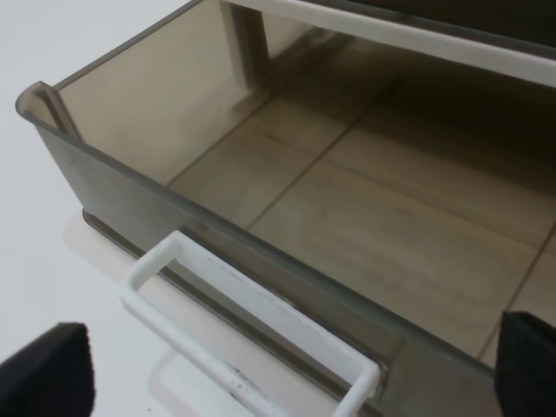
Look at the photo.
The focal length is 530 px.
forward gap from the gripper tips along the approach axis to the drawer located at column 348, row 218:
188 mm
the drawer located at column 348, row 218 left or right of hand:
right
